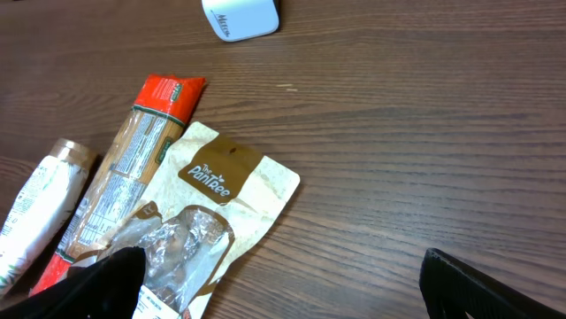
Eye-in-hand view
| approach-axis distance from the fingertips to the crinkled packet seen at (218, 191) (m) | 0.167 |
| the crinkled packet seen at (218, 191) left-right offset from the jaws (m; count left as positive) | 0.061 |
